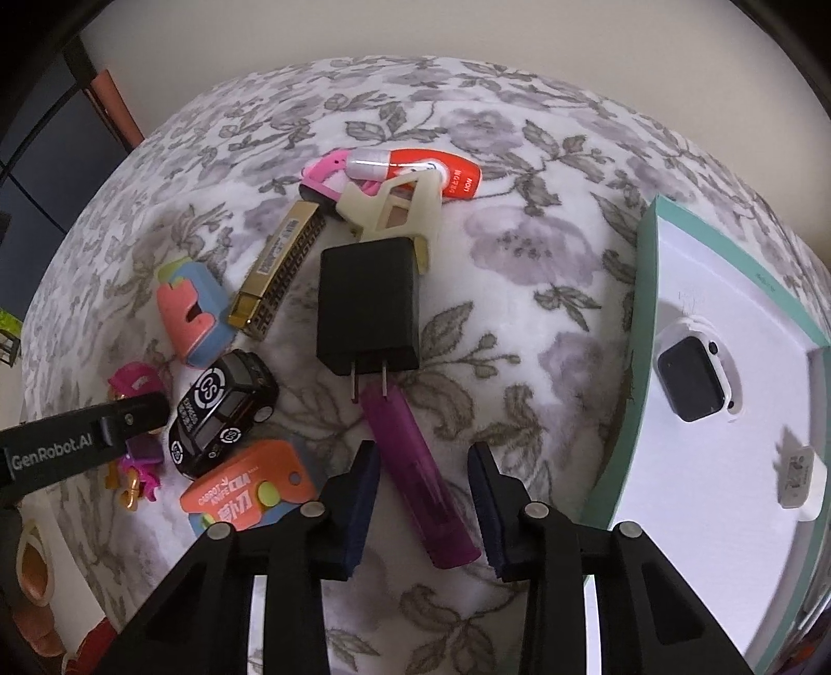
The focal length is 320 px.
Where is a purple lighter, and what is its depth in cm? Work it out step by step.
Location: (416, 468)
Endpoints: (394, 486), (436, 465)
Apparent size = √((436 - 394)² + (486 - 465)²) = 47 px
True size ≈ 1.8 cm
Distance from the camera = focal length · true size / apparent size = 320 · 1.8 / 47 = 12.3 cm
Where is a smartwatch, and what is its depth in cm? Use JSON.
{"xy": [696, 379], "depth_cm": 10.1}
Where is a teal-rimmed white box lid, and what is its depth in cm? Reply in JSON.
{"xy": [639, 364], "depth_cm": 11.1}
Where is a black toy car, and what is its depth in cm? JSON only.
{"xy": [224, 410], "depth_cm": 11.7}
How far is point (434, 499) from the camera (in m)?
0.114
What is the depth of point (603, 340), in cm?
13.8
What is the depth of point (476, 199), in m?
0.171
